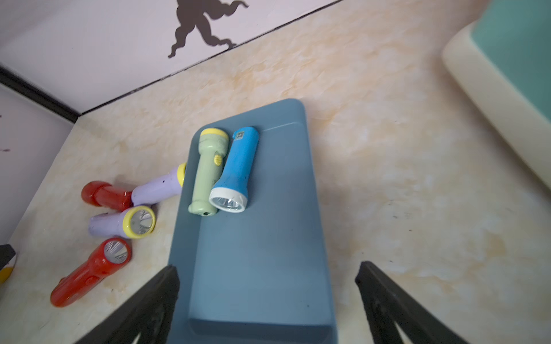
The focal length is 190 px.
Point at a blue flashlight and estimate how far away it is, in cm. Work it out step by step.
Position in the image: (228, 197)
Edges: (226, 211), (242, 127)
Apparent span = sqrt((242 - 226)^2 + (211 - 127)^2) = 86 px
Real span: about 11.6 cm
Depth = focal length * real span / apparent span = 190 * 11.6 / 86 = 25.6 cm
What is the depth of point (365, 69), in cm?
30.0
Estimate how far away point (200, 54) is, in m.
0.522
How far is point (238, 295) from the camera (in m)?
0.226
